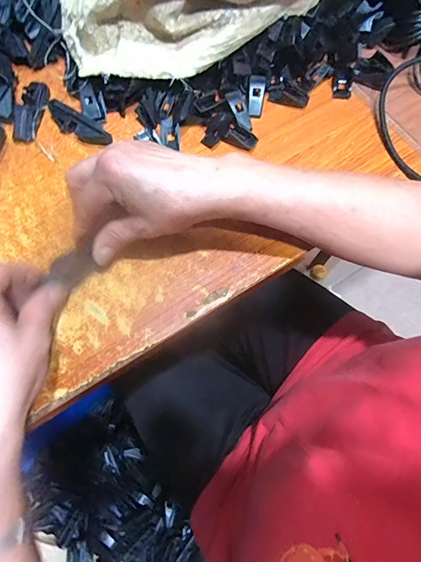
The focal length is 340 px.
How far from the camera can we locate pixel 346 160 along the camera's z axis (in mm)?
349

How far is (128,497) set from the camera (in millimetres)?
665

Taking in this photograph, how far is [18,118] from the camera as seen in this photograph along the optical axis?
13.48 inches

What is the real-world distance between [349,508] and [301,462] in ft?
0.176

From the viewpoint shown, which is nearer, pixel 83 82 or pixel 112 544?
pixel 83 82

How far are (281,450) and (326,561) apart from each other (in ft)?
0.346

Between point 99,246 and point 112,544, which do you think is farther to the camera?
point 112,544

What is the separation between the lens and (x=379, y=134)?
1.167 ft

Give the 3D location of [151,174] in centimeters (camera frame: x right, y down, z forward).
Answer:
(-4.2, -7.6, 24.6)

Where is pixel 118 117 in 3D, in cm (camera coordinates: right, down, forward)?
(-9.9, -17.4, 36.7)

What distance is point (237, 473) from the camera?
0.356 m

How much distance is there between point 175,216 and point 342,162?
0.645 ft

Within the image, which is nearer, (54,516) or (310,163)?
(310,163)

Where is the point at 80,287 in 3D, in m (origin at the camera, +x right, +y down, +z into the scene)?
(-0.115, 0.006, 0.302)

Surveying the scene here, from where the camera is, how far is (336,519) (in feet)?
0.650

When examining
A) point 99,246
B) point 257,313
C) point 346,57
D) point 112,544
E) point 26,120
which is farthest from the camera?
point 112,544

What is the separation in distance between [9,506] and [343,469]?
7.77 inches

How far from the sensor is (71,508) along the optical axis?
67.1 centimetres

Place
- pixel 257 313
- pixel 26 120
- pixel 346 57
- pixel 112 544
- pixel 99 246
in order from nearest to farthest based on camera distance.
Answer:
pixel 99 246 → pixel 26 120 → pixel 346 57 → pixel 257 313 → pixel 112 544

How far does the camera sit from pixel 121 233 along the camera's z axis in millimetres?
279

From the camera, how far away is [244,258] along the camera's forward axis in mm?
310

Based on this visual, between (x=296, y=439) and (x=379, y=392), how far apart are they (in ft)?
0.261

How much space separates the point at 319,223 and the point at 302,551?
0.213m
